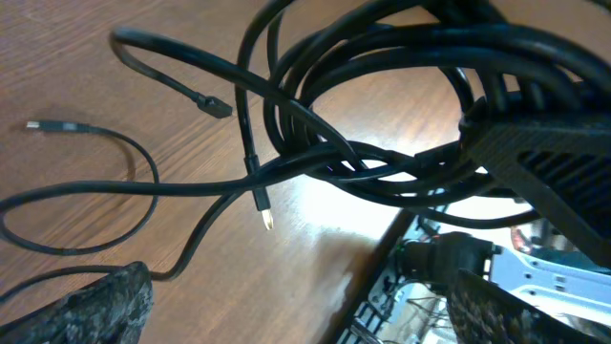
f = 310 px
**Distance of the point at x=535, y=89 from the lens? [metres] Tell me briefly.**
Along the camera's viewing axis, the point at x=535, y=89 is 0.084 metres out.

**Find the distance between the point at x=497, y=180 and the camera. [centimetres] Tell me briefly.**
The distance from the camera to the point at x=497, y=180 is 10.2 centimetres.

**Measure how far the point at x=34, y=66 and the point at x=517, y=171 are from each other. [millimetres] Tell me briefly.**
Taking depth into account, the point at x=34, y=66 and the point at x=517, y=171 are 445 millimetres apart.

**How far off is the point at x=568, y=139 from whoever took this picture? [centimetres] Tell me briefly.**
Along the camera's viewing axis, the point at x=568, y=139 is 8.5 centimetres out.

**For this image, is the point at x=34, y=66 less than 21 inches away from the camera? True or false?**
true

